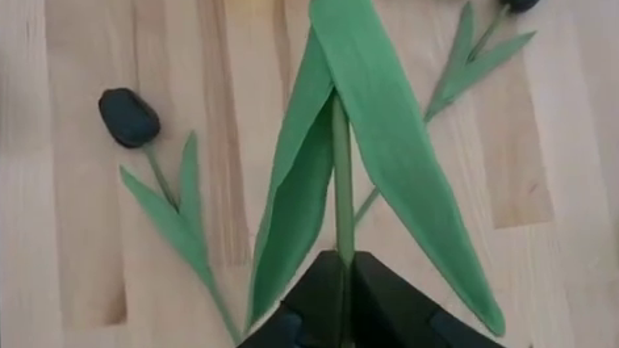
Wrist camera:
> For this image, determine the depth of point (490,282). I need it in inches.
12.4 in
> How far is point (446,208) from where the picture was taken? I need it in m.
0.096 m
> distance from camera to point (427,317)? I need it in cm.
6.9 cm
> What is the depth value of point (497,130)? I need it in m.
0.333 m
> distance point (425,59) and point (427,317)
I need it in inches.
11.9 in
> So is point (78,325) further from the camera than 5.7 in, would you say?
yep
